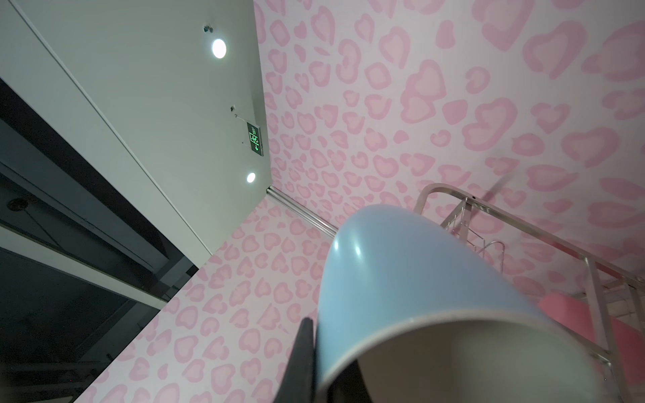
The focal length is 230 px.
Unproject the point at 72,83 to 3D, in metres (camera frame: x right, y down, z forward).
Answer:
(-1.216, -0.550, 1.101)

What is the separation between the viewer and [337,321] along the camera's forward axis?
0.07 meters

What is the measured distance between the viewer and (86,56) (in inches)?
42.72

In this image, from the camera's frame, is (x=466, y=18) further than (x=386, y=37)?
No

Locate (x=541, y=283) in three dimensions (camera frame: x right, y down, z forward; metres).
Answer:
(0.537, 0.183, 0.547)

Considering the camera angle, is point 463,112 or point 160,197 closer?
point 463,112

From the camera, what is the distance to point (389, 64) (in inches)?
17.50

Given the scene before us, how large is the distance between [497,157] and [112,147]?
1880mm

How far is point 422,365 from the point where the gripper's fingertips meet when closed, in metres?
0.07

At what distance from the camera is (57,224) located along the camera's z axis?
1.84m

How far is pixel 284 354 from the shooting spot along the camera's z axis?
728 millimetres

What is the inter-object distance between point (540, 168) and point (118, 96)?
183.1cm

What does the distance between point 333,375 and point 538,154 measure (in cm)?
51.6

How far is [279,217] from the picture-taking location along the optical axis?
0.98 m

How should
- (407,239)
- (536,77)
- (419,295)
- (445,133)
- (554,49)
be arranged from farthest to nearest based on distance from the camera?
(445,133) > (536,77) > (554,49) > (407,239) > (419,295)

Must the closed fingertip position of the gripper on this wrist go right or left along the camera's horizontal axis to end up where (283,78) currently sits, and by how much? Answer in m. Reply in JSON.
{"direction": "left", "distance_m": 0.101}

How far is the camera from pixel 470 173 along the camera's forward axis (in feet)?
1.59

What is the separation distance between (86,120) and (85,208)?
1.01m

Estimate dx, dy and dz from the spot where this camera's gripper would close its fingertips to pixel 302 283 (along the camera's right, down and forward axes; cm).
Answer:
(-6.6, 23.5, 75.3)

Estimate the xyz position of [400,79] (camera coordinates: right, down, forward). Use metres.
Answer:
(0.159, -0.231, 0.449)

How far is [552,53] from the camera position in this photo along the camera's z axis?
1.020 feet

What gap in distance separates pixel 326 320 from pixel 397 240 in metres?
0.04

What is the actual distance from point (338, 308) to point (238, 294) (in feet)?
2.76

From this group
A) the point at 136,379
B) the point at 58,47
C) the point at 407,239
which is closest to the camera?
the point at 407,239

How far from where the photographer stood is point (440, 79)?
41.0 cm

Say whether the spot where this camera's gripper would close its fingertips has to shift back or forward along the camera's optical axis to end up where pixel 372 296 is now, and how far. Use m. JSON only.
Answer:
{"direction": "back", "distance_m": 0.026}

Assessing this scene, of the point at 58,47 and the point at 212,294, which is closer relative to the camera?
the point at 212,294
